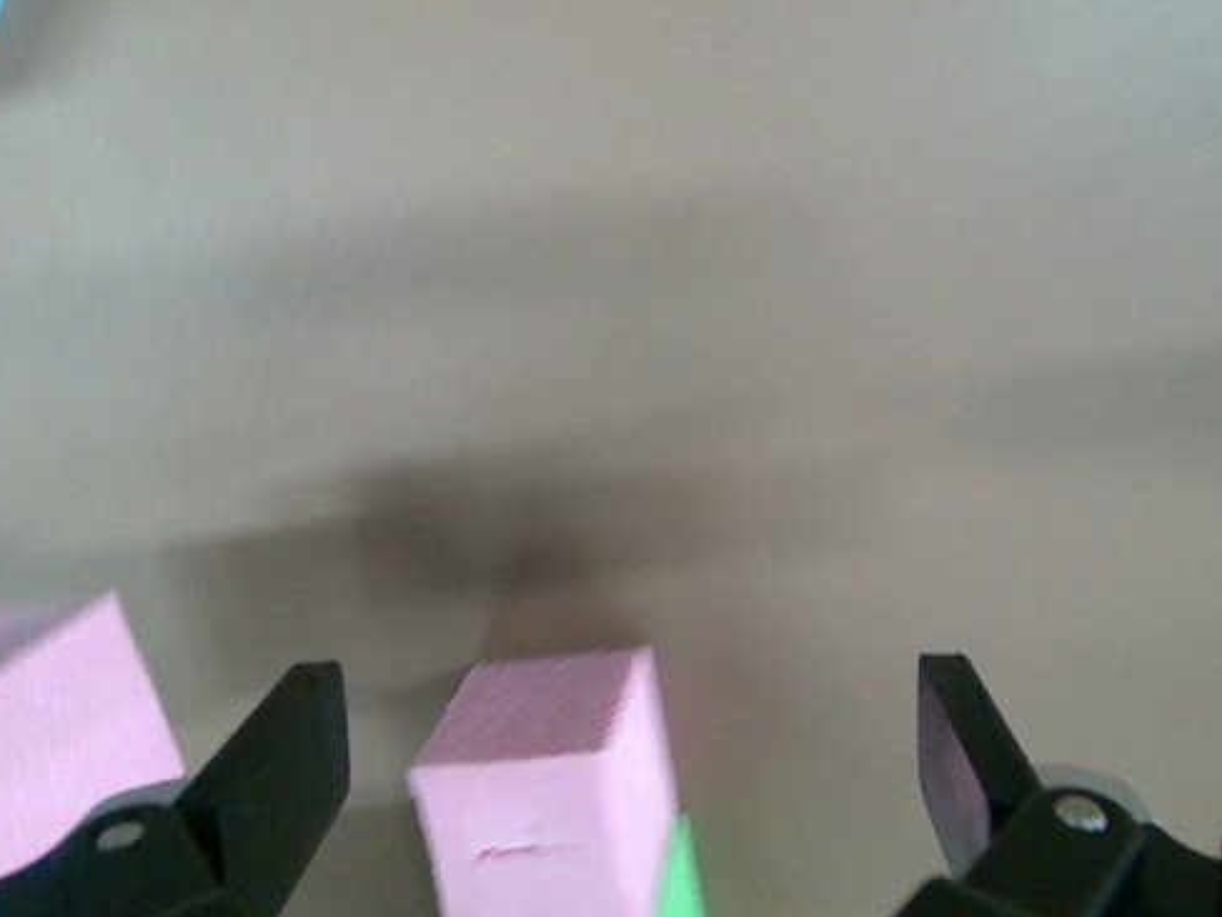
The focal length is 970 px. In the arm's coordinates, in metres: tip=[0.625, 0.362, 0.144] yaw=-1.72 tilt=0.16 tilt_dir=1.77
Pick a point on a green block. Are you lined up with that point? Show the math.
Green block: at (682, 883)
Spot straight below the gripper: (724, 437)
Offset right in the picture ≈ -0.014 m
Offset up in the picture ≈ -0.151 m
Picture right, in the arm's axes = (cos(yaw), sin(yaw)) = (cos(-1.72), sin(-1.72)) = (-0.149, -0.989)
Picture up, in the arm's axes = (-sin(yaw), cos(yaw)) = (0.989, -0.149)
Move = offset right · picture right + offset up · picture up = -0.014 · (-0.149, -0.989) + (-0.151) · (0.989, -0.149) = (-0.147, 0.036) m
Target = tip + move = (0.625, 0.362) + (-0.147, 0.036) = (0.478, 0.398) m
Length of the move = √((-0.147)² + 0.036²) = 0.151 m
Lined up (within 0.02 m)? 0.151 ≥ 0.02, so no
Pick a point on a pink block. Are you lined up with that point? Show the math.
Pink block: at (36, 720)
Spot straight below the gripper: (724, 437)
Offset right in the picture ≈ -0.183 m
Offset up in the picture ≈ -0.065 m
Picture right, in the arm's axes = (cos(yaw), sin(yaw)) = (cos(-1.72), sin(-1.72)) = (-0.149, -0.989)
Picture up, in the arm's axes = (-sin(yaw), cos(yaw)) = (0.989, -0.149)
Move = offset right · picture right + offset up · picture up = -0.183 · (-0.149, -0.989) + (-0.065) · (0.989, -0.149) = (-0.037, 0.191) m
Target = tip + move = (0.625, 0.362) + (-0.037, 0.191) = (0.588, 0.553) m
Length of the move = √((-0.037)² + 0.191²) = 0.195 m
Lined up (within 0.02 m)? 0.195 ≥ 0.02, so no
